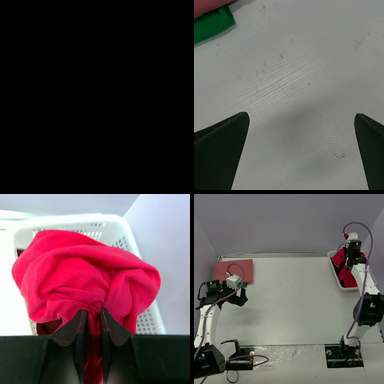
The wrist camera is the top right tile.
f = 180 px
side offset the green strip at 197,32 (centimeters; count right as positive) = -16
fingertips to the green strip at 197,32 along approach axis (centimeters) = 16
